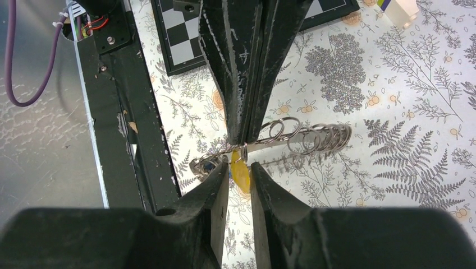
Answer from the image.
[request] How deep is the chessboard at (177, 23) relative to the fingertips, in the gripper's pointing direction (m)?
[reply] 0.332
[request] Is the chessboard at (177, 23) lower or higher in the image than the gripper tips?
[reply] higher
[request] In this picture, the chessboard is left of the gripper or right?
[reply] left
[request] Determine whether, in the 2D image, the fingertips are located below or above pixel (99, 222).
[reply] above
